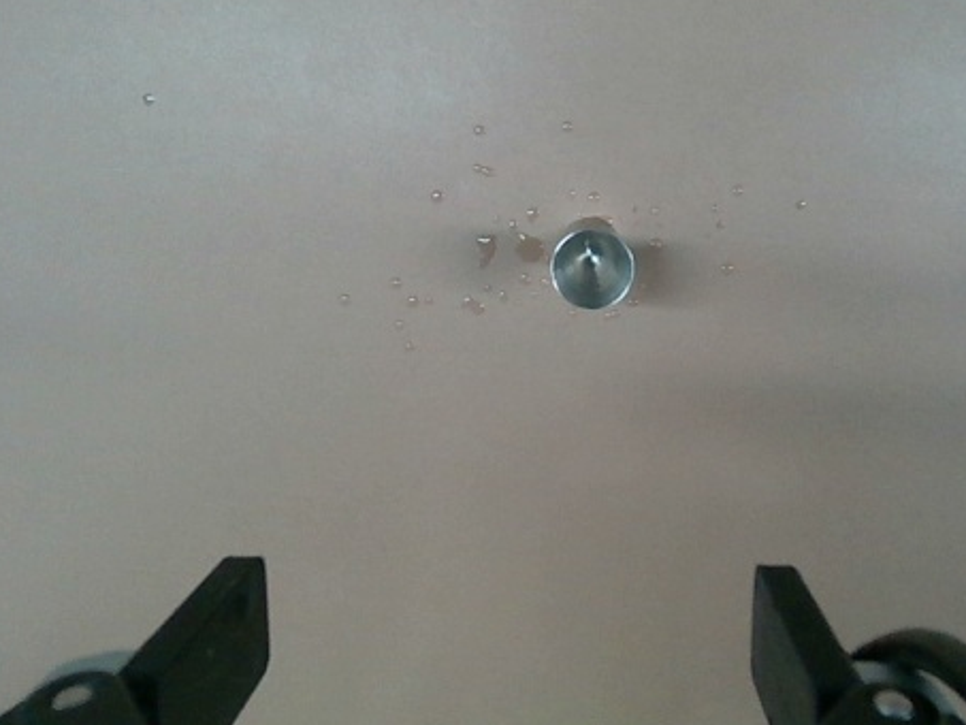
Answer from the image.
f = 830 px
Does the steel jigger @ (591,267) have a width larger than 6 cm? nope
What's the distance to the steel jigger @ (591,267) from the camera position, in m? 0.482 m
